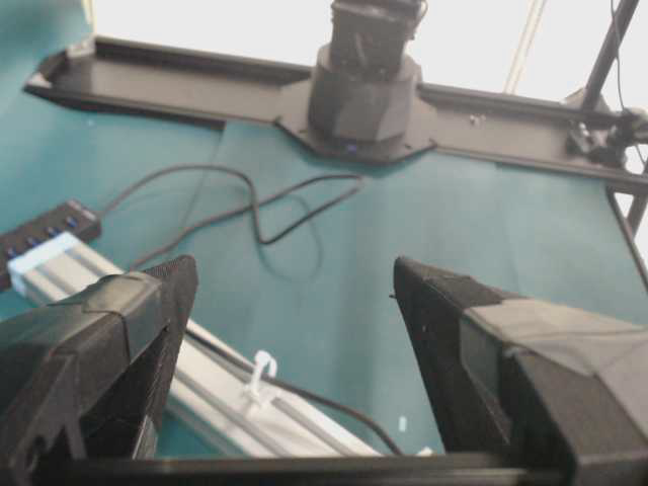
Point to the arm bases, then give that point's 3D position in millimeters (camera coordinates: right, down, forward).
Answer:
(365, 85), at (58, -168, 704)

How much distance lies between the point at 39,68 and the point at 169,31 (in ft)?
1.459

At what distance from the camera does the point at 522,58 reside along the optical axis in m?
1.248

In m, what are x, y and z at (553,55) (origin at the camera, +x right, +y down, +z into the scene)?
(0.462, -0.353, 1.231)

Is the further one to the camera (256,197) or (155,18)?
(155,18)

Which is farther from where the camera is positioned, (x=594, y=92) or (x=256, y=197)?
(x=594, y=92)

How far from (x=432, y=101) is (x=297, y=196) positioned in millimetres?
292

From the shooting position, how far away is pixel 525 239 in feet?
2.214

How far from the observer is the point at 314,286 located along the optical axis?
0.585 metres

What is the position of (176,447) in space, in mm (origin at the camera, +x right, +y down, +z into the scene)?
(-95, 145, 449)

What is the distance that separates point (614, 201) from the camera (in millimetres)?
743

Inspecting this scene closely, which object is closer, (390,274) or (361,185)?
(390,274)

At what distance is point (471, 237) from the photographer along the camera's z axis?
0.666m

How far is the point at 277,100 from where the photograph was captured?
2.663 feet

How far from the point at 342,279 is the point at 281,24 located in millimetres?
738

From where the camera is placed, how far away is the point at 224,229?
0.632m

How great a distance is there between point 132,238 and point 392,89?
1.060 feet

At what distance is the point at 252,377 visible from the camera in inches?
17.12
